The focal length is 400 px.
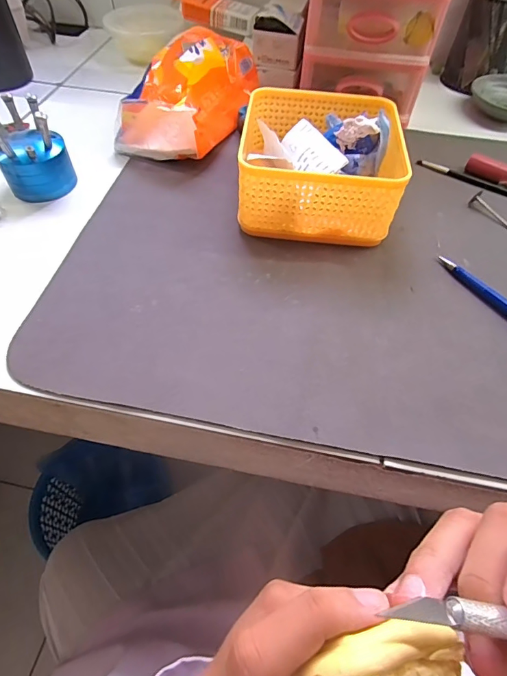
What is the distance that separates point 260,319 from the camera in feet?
0.94

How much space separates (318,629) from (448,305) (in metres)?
0.26

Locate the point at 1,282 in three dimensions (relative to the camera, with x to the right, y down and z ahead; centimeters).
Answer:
(-19.9, -4.4, 31.3)

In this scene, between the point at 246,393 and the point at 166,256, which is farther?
the point at 166,256

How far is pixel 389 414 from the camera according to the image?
0.824 ft

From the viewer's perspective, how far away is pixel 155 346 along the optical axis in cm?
27.4

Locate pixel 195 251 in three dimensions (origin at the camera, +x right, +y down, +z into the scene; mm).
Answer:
(-47, -71, 324)

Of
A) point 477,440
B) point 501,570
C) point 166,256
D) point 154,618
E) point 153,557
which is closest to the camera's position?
point 501,570

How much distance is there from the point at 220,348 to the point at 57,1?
618 mm

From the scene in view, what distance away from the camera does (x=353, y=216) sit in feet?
1.03

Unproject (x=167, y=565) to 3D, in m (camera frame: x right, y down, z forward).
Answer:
(-0.099, 0.262, 0.456)

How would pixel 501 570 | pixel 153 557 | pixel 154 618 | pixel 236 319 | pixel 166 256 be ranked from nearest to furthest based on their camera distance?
1. pixel 501 570
2. pixel 236 319
3. pixel 166 256
4. pixel 154 618
5. pixel 153 557

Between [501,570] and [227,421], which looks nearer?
[501,570]

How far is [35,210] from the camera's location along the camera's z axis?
35.6 centimetres

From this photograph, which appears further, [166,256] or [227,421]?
[166,256]

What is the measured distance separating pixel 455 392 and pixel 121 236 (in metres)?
0.28

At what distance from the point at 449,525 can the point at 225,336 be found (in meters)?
0.18

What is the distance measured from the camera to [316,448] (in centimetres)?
24.0

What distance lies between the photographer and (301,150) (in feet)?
1.13

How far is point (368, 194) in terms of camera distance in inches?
11.69

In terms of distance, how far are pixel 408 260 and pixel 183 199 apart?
207 millimetres

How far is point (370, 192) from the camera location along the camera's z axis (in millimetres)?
296

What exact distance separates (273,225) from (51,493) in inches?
28.77
